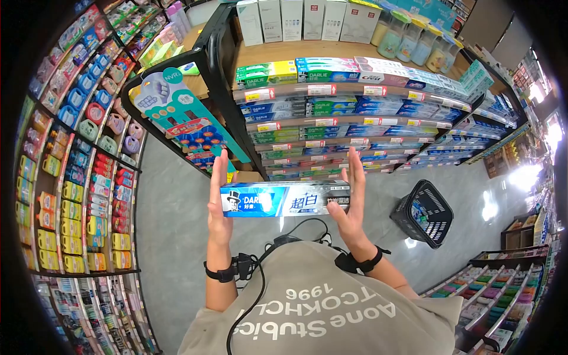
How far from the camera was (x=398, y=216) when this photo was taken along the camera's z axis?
1293 millimetres

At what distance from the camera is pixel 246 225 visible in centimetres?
149.9

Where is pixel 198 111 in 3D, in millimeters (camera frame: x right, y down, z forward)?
(-336, -253, 564)

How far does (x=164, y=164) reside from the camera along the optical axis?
1717mm

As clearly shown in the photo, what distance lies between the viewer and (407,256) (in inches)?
57.00

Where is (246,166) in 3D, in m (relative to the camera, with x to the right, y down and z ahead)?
(-0.304, -0.096, 1.217)

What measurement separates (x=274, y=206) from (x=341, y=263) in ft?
0.725

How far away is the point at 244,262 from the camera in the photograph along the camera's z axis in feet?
1.238

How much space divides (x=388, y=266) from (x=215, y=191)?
1.308 ft

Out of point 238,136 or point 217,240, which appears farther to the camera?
point 238,136

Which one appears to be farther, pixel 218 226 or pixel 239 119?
pixel 239 119

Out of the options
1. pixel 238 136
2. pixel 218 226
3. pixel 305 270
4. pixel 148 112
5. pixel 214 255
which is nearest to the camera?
pixel 218 226

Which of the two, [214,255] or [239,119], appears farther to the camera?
[239,119]

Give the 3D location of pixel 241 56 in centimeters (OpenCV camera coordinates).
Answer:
(-18.5, -46.9, 55.1)

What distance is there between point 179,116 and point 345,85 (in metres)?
0.615

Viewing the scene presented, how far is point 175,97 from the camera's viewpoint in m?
0.465

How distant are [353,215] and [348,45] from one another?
2.262 feet

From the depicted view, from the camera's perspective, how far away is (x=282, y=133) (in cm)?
80.2

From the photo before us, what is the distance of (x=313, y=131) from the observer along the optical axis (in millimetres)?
813

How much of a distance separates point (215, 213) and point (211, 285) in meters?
0.210

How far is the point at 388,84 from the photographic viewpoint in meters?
0.511

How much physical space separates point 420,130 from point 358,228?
92.7 cm

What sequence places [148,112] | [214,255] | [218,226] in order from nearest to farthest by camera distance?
[218,226] < [214,255] < [148,112]
